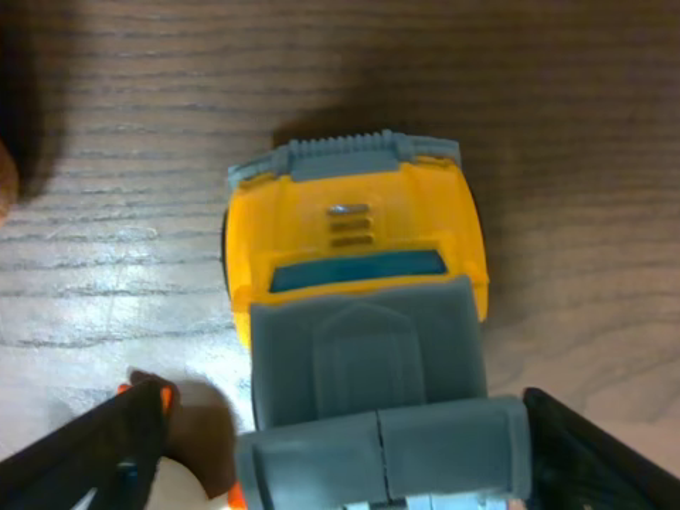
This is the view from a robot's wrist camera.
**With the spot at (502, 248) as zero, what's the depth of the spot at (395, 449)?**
approximately -7.0 cm

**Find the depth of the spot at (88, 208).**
approximately 13.4 cm

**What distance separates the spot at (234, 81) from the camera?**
approximately 12.4 cm

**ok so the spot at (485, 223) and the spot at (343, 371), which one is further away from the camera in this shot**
the spot at (485, 223)

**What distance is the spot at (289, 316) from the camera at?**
approximately 7.7 cm

